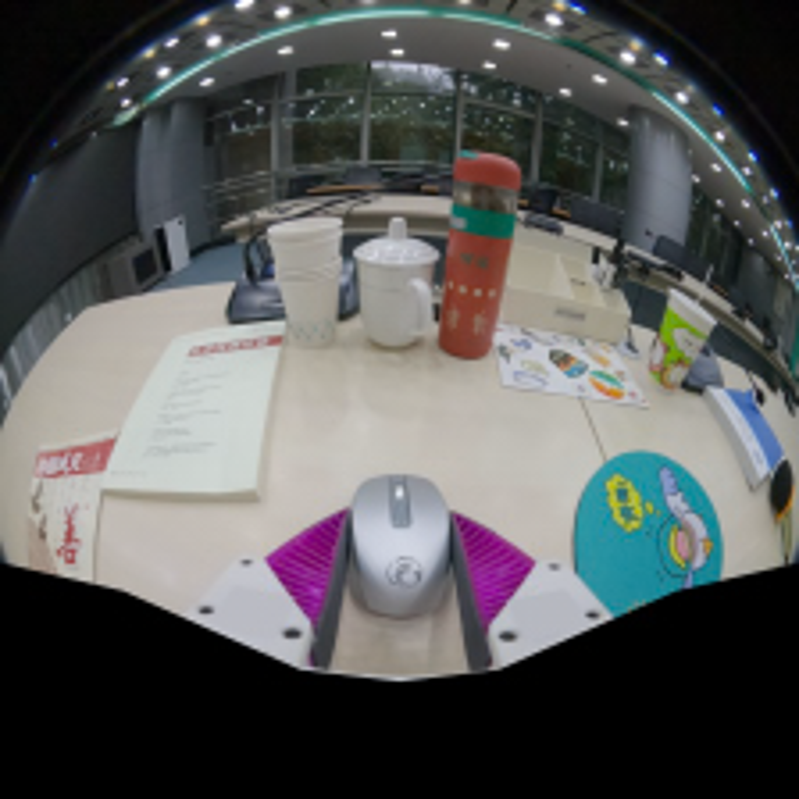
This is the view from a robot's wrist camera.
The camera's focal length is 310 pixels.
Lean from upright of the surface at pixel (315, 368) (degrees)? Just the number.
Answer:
90
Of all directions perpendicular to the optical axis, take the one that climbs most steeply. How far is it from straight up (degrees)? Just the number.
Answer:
43
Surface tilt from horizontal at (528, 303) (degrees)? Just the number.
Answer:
86
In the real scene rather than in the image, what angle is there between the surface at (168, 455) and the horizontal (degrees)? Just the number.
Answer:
1
